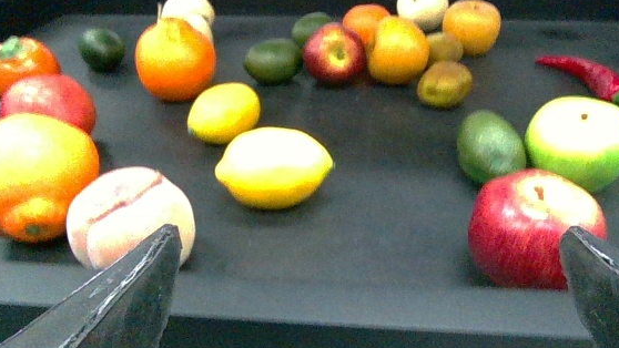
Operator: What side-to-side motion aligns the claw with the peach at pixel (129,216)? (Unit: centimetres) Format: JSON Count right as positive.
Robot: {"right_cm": -13.1}
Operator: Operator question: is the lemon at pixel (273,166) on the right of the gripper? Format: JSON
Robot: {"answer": false}
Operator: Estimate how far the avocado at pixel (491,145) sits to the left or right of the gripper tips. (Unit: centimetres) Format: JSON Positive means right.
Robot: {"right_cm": 13.3}
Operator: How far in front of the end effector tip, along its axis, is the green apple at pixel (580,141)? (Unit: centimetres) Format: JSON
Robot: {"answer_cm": 23.8}
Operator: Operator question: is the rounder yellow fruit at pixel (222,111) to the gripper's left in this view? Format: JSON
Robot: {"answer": true}
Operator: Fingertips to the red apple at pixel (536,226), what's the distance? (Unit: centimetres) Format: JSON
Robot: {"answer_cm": 19.0}
